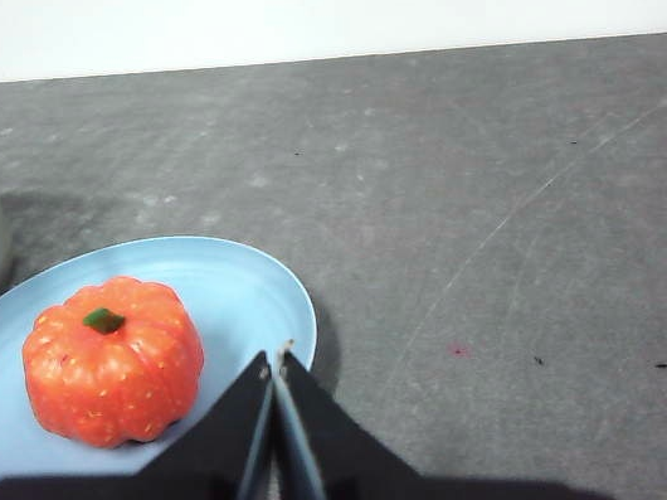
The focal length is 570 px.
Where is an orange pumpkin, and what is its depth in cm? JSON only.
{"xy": [115, 353], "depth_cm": 23.8}
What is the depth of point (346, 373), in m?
0.285
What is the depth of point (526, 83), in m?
0.562
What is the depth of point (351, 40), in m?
0.717
